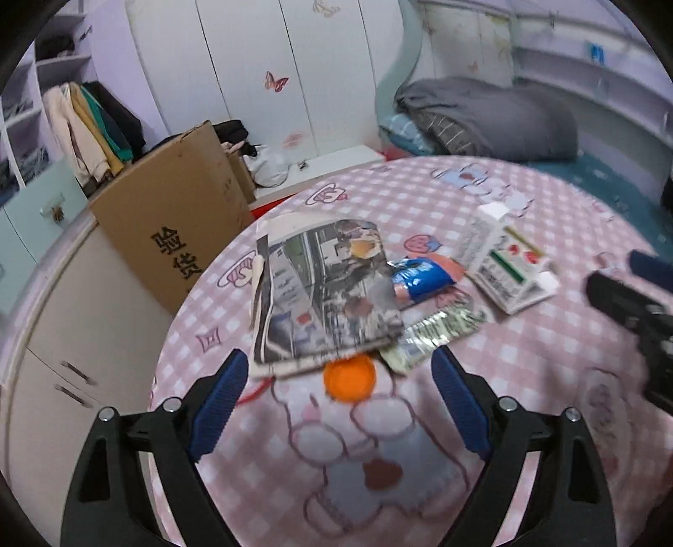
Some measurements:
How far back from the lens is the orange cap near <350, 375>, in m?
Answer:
0.141 m.
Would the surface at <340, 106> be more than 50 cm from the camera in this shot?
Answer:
Yes.
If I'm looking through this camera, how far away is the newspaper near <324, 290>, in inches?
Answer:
6.4 in.
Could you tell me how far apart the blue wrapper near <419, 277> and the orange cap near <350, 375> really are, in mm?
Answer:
77 mm.
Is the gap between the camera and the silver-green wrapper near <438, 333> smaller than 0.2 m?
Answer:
Yes.
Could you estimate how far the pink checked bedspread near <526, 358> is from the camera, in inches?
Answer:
4.9 in.
